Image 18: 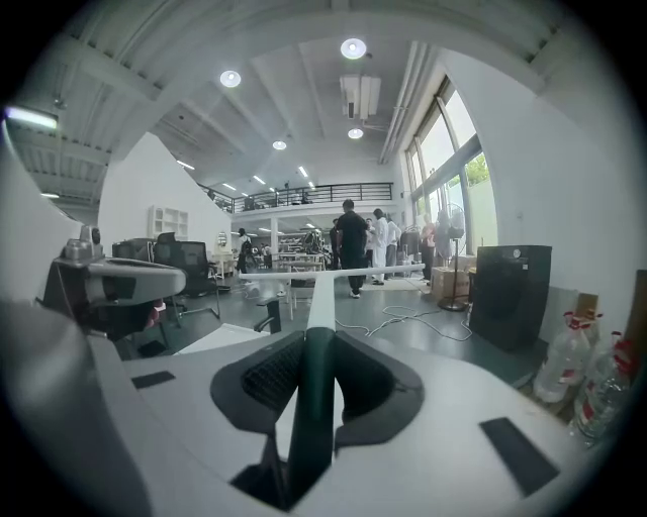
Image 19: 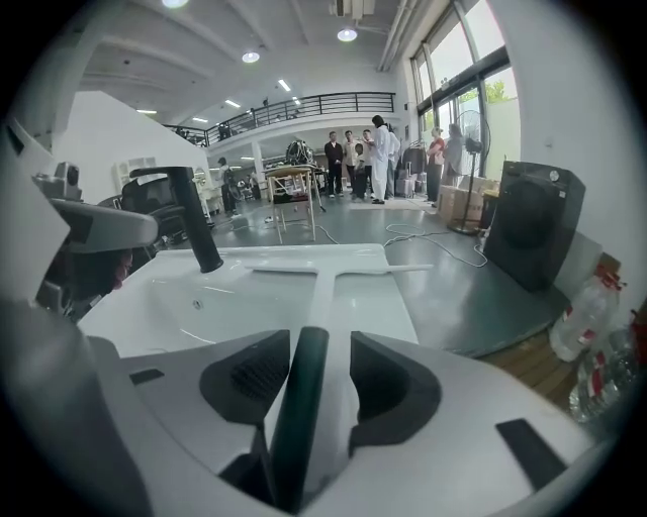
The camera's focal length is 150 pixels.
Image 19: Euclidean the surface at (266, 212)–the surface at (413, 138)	4.45m
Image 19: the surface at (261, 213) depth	3.01m
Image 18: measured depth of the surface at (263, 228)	6.59m
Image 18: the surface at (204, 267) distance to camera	1.74m
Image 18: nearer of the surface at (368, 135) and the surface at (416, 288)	The surface at (416, 288)
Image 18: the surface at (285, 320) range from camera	1.71m
